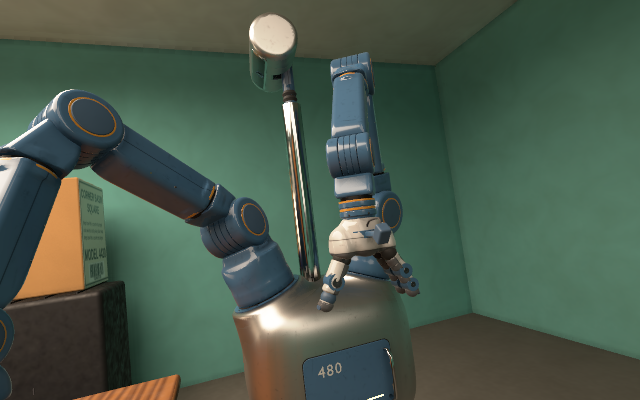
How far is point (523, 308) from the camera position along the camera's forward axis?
297.9cm

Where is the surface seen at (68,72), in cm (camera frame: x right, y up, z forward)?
(-204.5, 103.7, 259.4)

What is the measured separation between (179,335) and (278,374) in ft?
8.047

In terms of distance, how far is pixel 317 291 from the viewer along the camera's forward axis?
0.679 metres

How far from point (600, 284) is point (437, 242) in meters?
1.415

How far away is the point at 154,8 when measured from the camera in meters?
2.354

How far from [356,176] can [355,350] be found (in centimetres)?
34.6

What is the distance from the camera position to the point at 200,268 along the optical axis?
8.983 feet

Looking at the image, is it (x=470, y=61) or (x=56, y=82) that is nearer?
(x=56, y=82)

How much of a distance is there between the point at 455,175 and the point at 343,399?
346.2cm

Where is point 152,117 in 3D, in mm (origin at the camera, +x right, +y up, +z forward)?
(-1447, 713, 2755)

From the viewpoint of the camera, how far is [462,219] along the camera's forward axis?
360.3 centimetres

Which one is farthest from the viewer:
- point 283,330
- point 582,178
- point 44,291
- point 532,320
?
point 532,320

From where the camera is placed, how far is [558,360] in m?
2.301

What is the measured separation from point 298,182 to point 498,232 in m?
3.010

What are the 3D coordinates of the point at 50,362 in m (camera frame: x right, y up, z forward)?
(-1.446, -0.872, 1.712)

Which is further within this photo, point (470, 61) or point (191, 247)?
point (470, 61)

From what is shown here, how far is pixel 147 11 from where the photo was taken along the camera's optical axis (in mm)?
2376

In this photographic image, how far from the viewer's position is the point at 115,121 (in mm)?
502

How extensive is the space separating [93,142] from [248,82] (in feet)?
9.274

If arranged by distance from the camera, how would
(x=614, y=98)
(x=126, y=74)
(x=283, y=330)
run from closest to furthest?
(x=283, y=330) < (x=614, y=98) < (x=126, y=74)

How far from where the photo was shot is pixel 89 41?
2633 millimetres

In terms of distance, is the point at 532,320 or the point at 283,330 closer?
the point at 283,330
